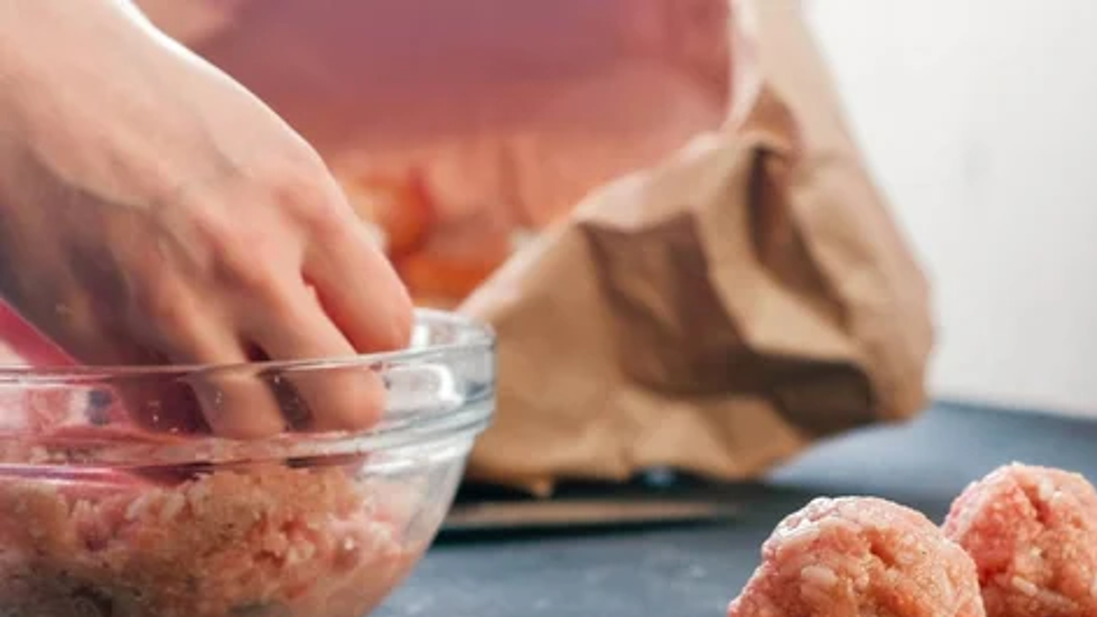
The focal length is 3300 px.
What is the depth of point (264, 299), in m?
0.749
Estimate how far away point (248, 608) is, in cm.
79.3
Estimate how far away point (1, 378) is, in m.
0.769
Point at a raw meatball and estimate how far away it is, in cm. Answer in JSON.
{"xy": [860, 597], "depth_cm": 73.4}
